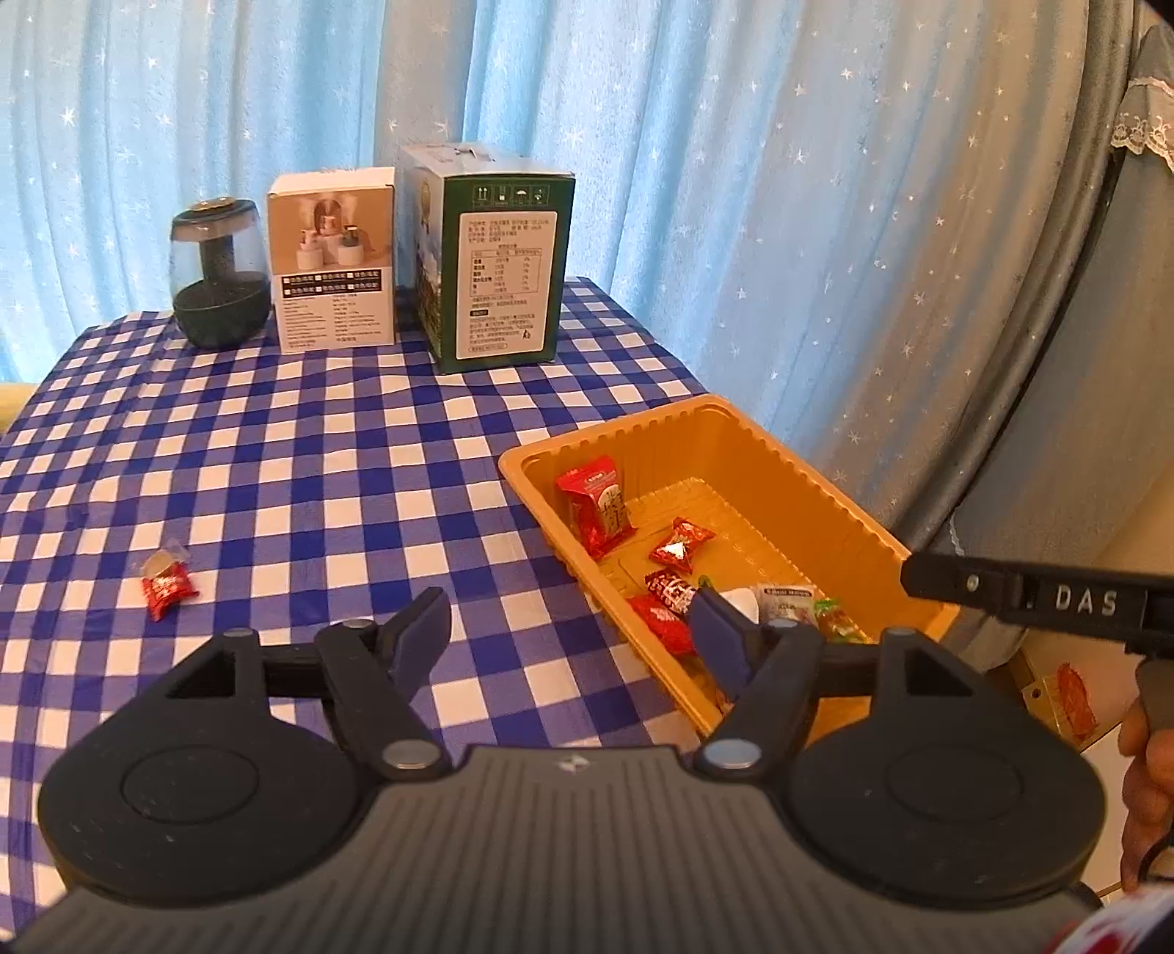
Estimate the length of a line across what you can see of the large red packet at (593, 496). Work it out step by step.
Real size ≈ 6.5 cm
Opposite edges: (581, 465), (613, 547)
Apparent size = √((613 − 581)² + (547 − 465)²) = 88 px
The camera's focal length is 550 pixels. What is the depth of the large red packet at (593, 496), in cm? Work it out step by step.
Distance = focal length × real size / apparent size = 550 × 6.5 / 88 = 40.6 cm
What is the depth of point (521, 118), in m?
0.690
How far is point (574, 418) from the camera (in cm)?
50.6
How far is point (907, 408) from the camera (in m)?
1.072
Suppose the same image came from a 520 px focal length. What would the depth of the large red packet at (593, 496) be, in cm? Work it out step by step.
Distance = focal length × real size / apparent size = 520 × 6.5 / 88 = 38.4 cm
